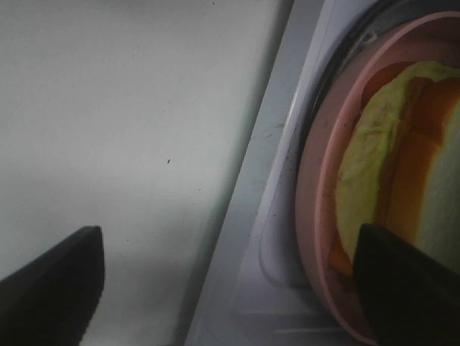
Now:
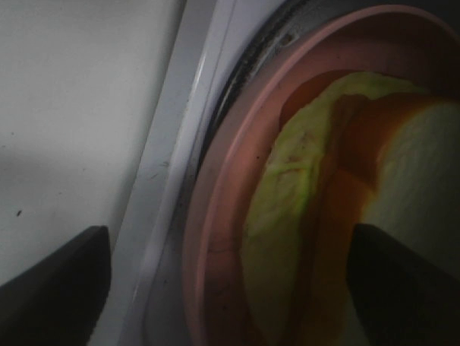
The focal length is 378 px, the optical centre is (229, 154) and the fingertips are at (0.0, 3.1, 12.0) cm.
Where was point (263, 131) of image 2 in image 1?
[348, 105]
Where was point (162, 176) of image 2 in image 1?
[278, 134]
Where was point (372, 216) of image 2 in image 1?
[438, 164]
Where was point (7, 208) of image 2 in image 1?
[162, 156]
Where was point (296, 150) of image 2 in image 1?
[379, 117]
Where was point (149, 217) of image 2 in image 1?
[267, 163]
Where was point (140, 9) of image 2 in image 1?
[255, 11]
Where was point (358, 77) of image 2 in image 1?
[424, 65]
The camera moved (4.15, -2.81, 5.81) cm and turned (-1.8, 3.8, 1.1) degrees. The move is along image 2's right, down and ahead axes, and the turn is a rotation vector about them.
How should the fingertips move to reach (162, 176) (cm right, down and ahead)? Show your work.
Same point in image 1: (278, 134)
Lens distortion: small
With the camera's turn undone = (278, 134) rotated by (1.8, -3.8, -1.1) degrees = (252, 122)
Parallax in x = 252 - 162 = 90 px
Pixels from centre = 252 - 229 = 23 px
Depth = (focal length * move right - pixels from centre * move ahead) / parallax = (378 * 4.15 - 23 * 5.81) / 90 = (1568.7 - 133.63) / 90 = 1435.07 / 90 = 15.9 cm
Right of the camera = (x - centre x) * depth / focal length = (162 - 229) * 15.9 / 378 = -2.8 cm
Down from the camera = (y - centre y) * depth / focal length = (176 - 154) * 15.9 / 378 = 0.9 cm
Offset = (right, down, depth) - fingertips = (-2.8, 0.9, 15.9) - (0.0, 3.1, 12.0) = (-2.8, -2.2, 3.9) cm
Between the fingers? no
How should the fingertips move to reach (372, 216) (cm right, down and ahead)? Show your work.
Same point in image 1: (438, 164)
Lens distortion: small
With the camera's turn undone = (438, 164) rotated by (1.8, -3.8, -1.1) degrees = (406, 148)
Parallax in y = 148 - 216 = -68 px
Pixels from centre = 148 - 154 = -6 px
Depth = (focal length * move down - pixels from centre * move ahead) / parallax = (378 * (-2.81) - (-6) * 5.81) / (-68) = (-1062.18 - (-34.86)) / (-68) = -1027.32 / (-68) = 15.1 cm
Right of the camera = (x - centre x) * depth / focal length = (372 - 229) * 15.1 / 378 = 5.7 cm
Down from the camera = (y - centre y) * depth / focal length = (216 - 154) * 15.1 / 378 = 2.5 cm
Offset = (right, down, depth) - fingertips = (5.7, 2.5, 15.1) - (0.0, 3.1, 12.0) = (5.7, -0.6, 3.1) cm
Between the fingers? no
